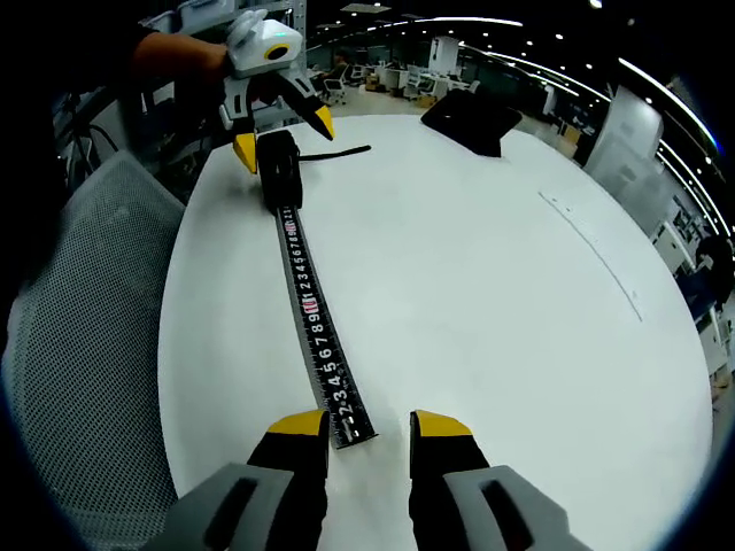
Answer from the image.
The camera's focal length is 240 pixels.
How far back from the lens is the blade at pixel (309, 309) in meters? 0.180 m.
I need to know which is nearer the camera, the surface at (227, 223) or the surface at (392, 478). The surface at (392, 478).
Is it more than 0.5 m from the camera to the surface at (386, 287)? True or false? False.
What depth would a depth sensor at the camera report for the surface at (315, 251) in meters? 0.216 m.
Distance to the surface at (334, 211) exceeds distance to the surface at (248, 449) by how much in meters? 0.126 m.
So how far away from us is the surface at (411, 324) in this picture in meters? 0.179 m.
Please determine how far apart the blade at pixel (309, 309) and the surface at (248, 449) are. In meters, please. 0.114 m.
